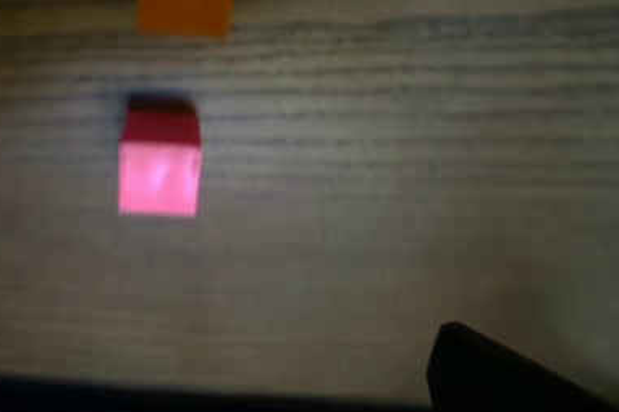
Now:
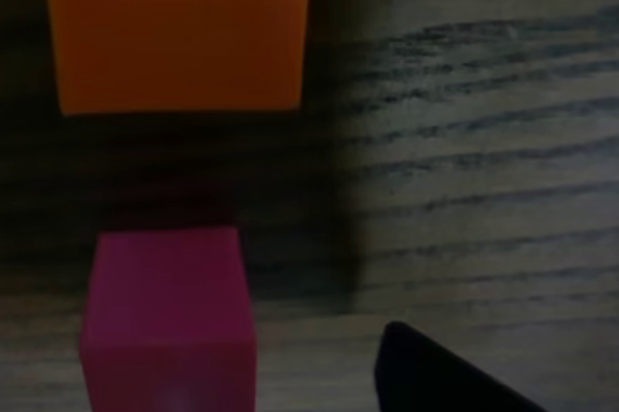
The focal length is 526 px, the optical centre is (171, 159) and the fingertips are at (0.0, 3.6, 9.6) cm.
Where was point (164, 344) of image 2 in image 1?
[157, 145]
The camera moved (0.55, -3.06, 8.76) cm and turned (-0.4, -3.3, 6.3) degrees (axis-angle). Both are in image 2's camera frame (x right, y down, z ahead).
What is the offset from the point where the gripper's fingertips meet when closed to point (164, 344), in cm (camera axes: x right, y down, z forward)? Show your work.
Match in image 1: (157, 145)
Lens distortion: small
Corrected for the turn = (157, 145) rotated by (0.4, 3.3, -6.3) degrees = (186, 141)
Disparity in y = 141 - 344 = -203 px
Pixels from centre = 141 - 159 = -18 px
Depth = (focal length × move down - pixels from centre × move ahead) / disparity = (526 × (-3.06) - (-18) × 8.76) / (-203) = (-1609.56 - (-157.68)) / (-203) = -1451.88 / (-203) = 7.2 cm
Right of the camera = (x - centre x) × depth / focal length = (164 - 171) × 7.2 / 526 = -0.1 cm
Down from the camera = (y - centre y) × depth / focal length = (344 - 159) × 7.2 / 526 = 2.5 cm
Offset = (right, down, depth) - fingertips = (-0.1, 2.5, 7.2) - (0.0, 3.6, 9.6) = (-0.1, -1.1, -2.4) cm
Between the fingers? no
